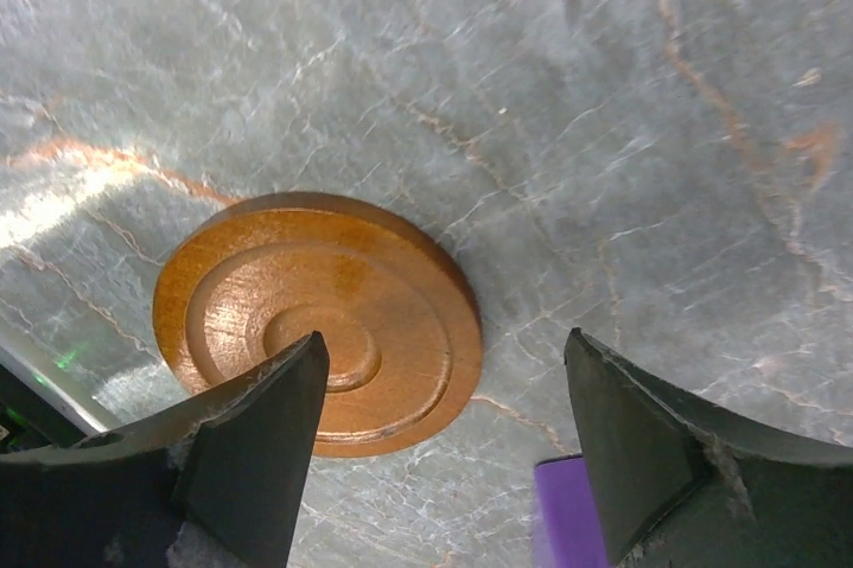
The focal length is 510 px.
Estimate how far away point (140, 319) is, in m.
0.18
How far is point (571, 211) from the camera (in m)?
0.15
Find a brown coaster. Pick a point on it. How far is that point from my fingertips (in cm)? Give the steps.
Where the fingertips would meet: pixel (445, 343), depth ≈ 15.0 cm
Brown coaster: pixel (300, 262), depth ≈ 15.8 cm
Forward = object depth − fingertip depth = 15.8 − 15.0 = 0.8 cm
Right of the fingertips ≈ -4.5 cm
Down from the fingertips ≈ -2.4 cm
Total distance = √(forward² + right² + down²) = √(0.8² + (-4.5)² + (-2.4)²) = 5.2 cm
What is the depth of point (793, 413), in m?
0.20
